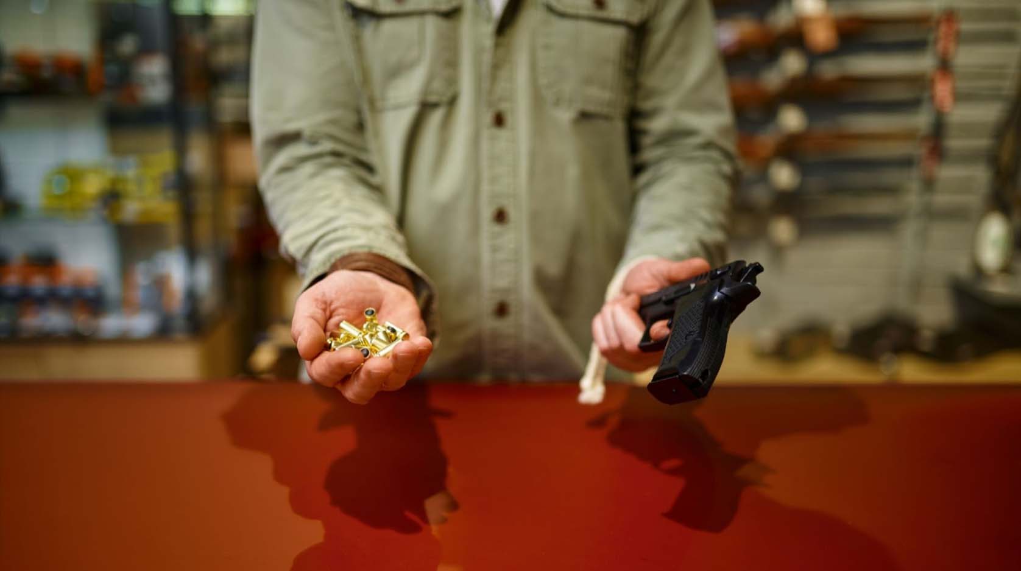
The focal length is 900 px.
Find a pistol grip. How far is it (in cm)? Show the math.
Position in the image: (693, 352)
Endpoints: (667, 403), (721, 297)
Span in the image = sqrt((721 - 667)^2 + (403 - 297)^2) = 119 px
Actual span ≈ 9.1 cm
Depth = focal length * actual span / span in the image = 900 * 9.1 / 119 = 68.8 cm
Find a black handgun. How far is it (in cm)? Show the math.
Position in the image: (695, 329)
Endpoints: (657, 398), (738, 260)
Span in the image = sqrt((738 - 657)^2 + (398 - 260)^2) = 160 px
Actual span ≈ 12.6 cm
Depth = focal length * actual span / span in the image = 900 * 12.6 / 160 = 70.9 cm
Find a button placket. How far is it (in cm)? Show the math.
Position in the image: (501, 218)
Endpoints: (498, 35), (501, 377)
Span in the image = sqrt((501 - 498)^2 + (377 - 35)^2) = 342 px
Actual span ≈ 41.0 cm
Depth = focal length * actual span / span in the image = 900 * 41.0 / 342 = 107.9 cm
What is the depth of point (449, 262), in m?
1.07
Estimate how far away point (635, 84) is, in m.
1.12
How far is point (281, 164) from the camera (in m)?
1.03
